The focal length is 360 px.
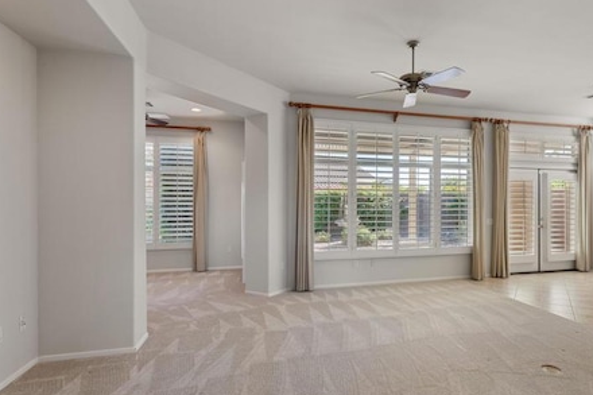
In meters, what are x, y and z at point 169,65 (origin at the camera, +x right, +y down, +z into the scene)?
(-1.29, -1.37, 4.11)

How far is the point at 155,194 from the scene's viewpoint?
7.57 metres

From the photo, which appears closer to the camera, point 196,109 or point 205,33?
point 205,33

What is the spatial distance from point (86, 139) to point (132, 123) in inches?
15.5

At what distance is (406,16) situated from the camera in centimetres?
335

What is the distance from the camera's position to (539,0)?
2898mm

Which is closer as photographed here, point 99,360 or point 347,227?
point 99,360

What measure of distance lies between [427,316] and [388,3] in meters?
3.35

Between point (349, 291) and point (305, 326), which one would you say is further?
point (349, 291)

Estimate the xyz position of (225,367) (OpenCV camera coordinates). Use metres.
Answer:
(-0.56, 1.41, 3.04)

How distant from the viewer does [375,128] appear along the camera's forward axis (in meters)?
5.90

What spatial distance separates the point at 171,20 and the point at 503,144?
216 inches

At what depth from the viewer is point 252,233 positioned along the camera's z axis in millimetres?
5570

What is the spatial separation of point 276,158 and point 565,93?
4.64 metres

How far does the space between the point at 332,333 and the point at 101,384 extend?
199 cm

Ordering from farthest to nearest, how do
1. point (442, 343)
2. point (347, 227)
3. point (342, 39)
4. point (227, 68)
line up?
point (347, 227) > point (227, 68) > point (342, 39) > point (442, 343)

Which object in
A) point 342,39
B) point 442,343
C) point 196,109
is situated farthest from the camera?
point 196,109

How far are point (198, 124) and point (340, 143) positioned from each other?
3.32 meters

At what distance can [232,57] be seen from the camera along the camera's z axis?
456 centimetres

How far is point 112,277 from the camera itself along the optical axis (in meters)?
3.46

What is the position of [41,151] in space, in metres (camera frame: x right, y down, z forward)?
(-2.10, -0.37, 3.42)

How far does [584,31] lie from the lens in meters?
3.33

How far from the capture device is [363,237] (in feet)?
18.9
